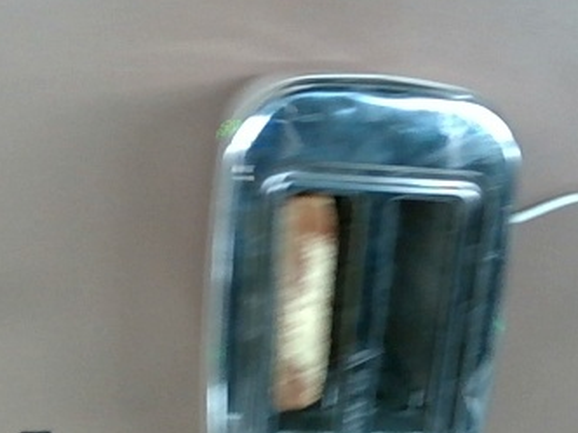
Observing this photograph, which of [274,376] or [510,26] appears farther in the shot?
[510,26]

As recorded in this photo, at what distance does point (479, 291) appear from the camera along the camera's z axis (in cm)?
36.4

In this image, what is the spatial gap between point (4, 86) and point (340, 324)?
0.971 ft

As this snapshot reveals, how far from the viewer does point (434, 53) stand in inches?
19.83

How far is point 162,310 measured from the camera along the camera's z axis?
52.8 centimetres

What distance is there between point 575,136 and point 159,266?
0.344 metres

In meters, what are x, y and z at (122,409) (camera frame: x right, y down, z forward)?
(-0.133, 0.155, 0.543)

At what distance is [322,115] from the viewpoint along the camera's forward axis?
32.5cm

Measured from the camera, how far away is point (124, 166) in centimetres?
49.9

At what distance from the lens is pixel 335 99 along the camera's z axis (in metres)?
0.324

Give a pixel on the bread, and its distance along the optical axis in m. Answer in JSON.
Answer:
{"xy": [303, 301], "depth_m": 0.354}

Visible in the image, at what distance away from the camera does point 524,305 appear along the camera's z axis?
1.840 feet

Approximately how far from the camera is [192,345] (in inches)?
21.14

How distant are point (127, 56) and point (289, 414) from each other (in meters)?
0.274

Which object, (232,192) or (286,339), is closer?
(232,192)

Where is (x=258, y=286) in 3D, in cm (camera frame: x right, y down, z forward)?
(-1.5, 3.5, 34.2)

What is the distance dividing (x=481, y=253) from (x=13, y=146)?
0.335 metres

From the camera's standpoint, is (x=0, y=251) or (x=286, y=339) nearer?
(x=286, y=339)
